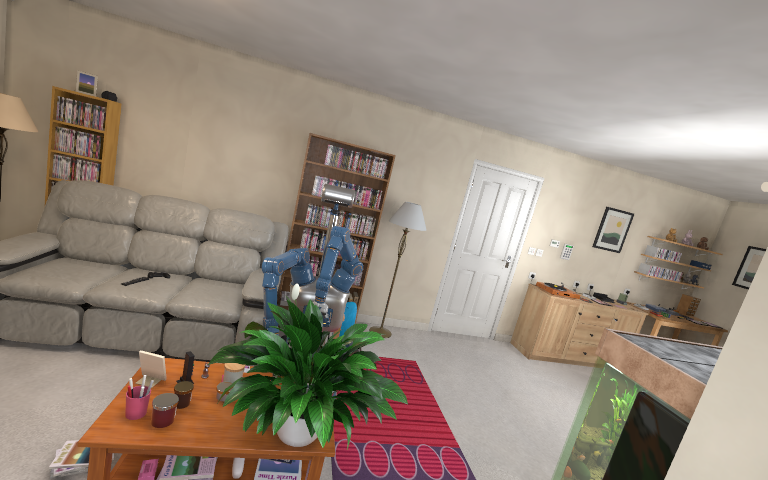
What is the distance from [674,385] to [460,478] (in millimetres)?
1667

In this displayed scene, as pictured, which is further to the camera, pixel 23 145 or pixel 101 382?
pixel 23 145

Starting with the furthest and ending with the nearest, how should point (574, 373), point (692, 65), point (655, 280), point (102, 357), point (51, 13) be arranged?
point (655, 280)
point (574, 373)
point (51, 13)
point (102, 357)
point (692, 65)

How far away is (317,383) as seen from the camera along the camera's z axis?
52.28 inches

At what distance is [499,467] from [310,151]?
9.819 feet

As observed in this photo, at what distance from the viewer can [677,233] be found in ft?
14.78

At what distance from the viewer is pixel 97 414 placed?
190.1 centimetres

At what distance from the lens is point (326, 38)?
224.0 centimetres

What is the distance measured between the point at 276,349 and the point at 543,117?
2.69 meters

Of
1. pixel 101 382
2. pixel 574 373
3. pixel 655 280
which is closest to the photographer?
pixel 101 382

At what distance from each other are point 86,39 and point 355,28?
2510 millimetres

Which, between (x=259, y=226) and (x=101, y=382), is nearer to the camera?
(x=101, y=382)

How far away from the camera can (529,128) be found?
3.31 meters

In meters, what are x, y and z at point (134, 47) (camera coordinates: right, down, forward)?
(-2.125, -1.640, 2.933)

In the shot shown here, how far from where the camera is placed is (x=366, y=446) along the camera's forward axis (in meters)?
2.13

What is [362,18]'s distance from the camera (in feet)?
5.98

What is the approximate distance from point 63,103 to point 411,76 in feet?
9.23

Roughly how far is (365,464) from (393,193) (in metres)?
2.45

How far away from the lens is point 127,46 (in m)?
2.92

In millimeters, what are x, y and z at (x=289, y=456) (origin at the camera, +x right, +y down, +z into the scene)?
(-401, 919, 1462)

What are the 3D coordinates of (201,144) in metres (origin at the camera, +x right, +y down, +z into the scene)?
(-1.693, -0.886, 3.193)

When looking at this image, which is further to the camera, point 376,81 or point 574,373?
point 574,373

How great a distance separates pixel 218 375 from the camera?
1.77m
